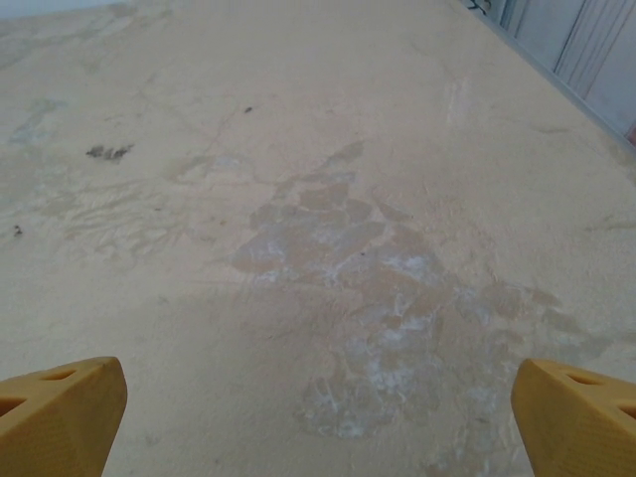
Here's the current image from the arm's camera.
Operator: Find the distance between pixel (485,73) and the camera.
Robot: 29.6 cm
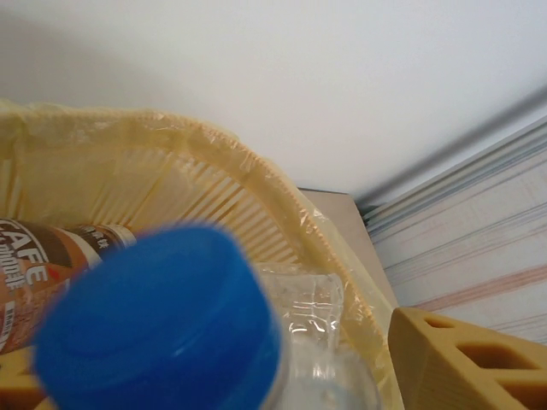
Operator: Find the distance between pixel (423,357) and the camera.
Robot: 7.2 cm
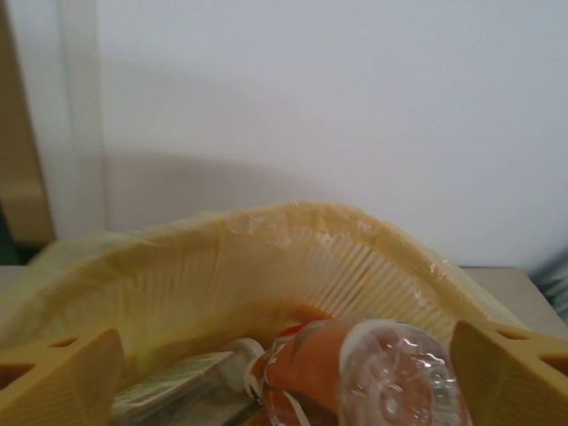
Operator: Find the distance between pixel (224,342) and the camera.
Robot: 29.8 cm
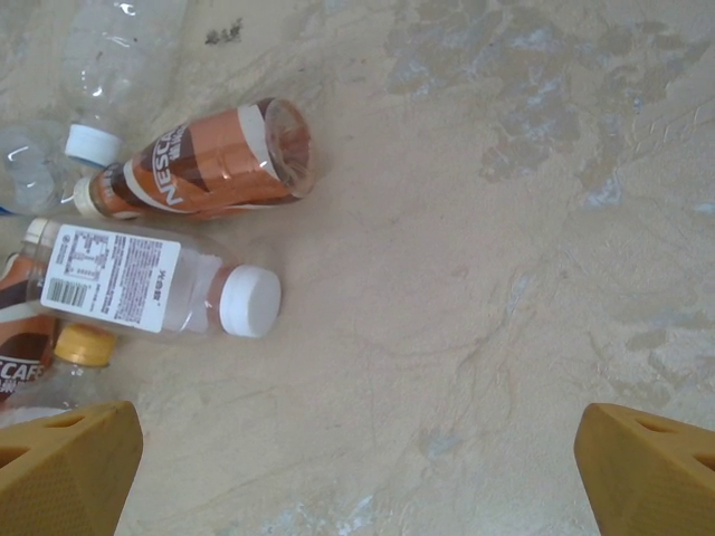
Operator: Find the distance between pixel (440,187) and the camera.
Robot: 25.9 cm
